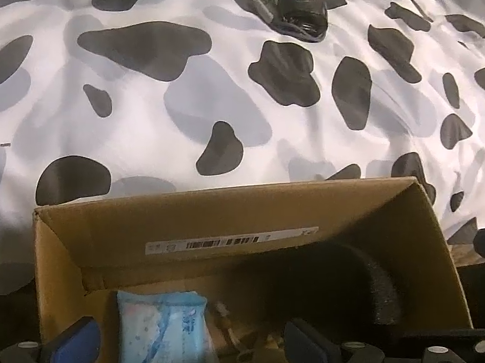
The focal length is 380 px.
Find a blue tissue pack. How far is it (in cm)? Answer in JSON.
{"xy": [159, 357], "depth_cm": 30.4}
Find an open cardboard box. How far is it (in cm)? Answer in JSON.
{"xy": [62, 269], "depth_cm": 21.8}
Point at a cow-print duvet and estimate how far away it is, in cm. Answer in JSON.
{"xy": [144, 100], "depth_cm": 25.3}
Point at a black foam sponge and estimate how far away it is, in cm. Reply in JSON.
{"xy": [365, 284], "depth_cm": 24.3}
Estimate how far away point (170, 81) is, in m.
0.262
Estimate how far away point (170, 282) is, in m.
0.340
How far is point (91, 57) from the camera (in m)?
0.258
